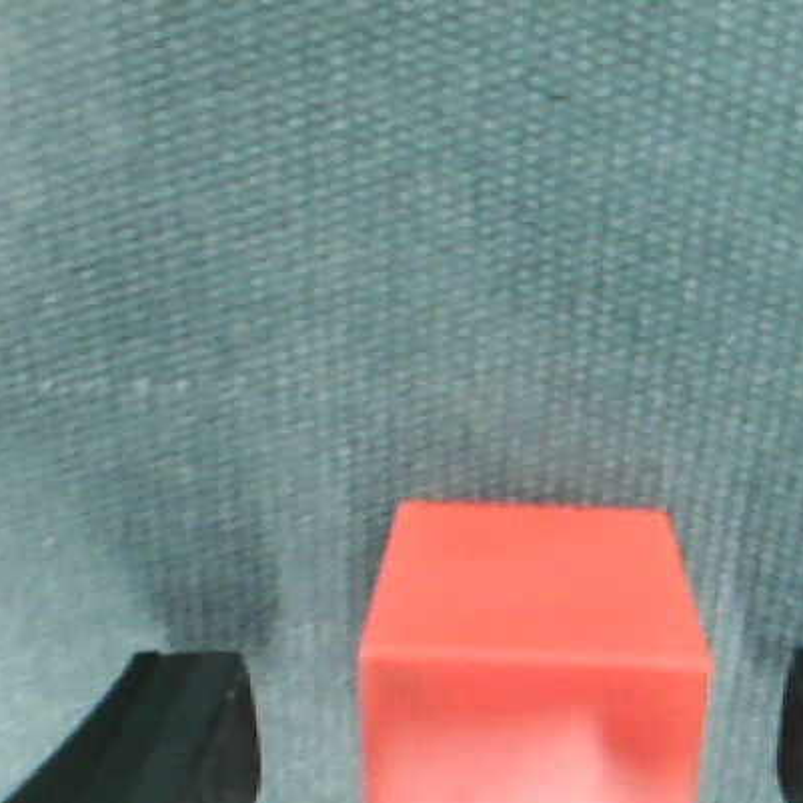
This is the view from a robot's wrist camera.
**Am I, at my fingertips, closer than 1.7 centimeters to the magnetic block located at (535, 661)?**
no

